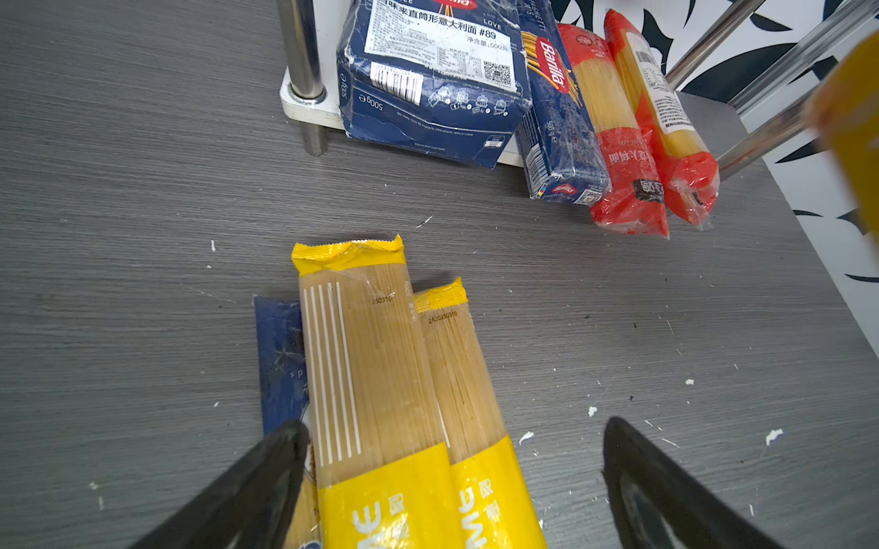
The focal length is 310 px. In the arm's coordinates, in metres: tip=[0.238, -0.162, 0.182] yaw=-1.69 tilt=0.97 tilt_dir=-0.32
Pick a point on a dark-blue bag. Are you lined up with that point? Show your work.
Dark-blue bag: pixel (280, 351)
Where the gripper would land if lowered straight down: (394, 436)
Offset right in the picture ≈ -0.082 m
Offset up in the picture ≈ 0.052 m
Picture right, in the arm's axes = (cos(yaw), sin(yaw)) = (cos(-1.69), sin(-1.69)) = (-0.119, -0.993)
Picture up, in the arm's axes = (-sin(yaw), cos(yaw)) = (0.993, -0.119)
Move = offset right * picture right + offset up * picture up = -0.082 * (-0.119, -0.993) + 0.052 * (0.993, -0.119) = (0.061, 0.075) m
Goal = tip + move = (0.238, -0.162) + (0.061, 0.075) = (0.299, -0.087) m
Distance to move = sqrt(0.061^2 + 0.075^2) = 0.097 m
Lined up (within 0.02 m)? 0.097 >= 0.02, so no
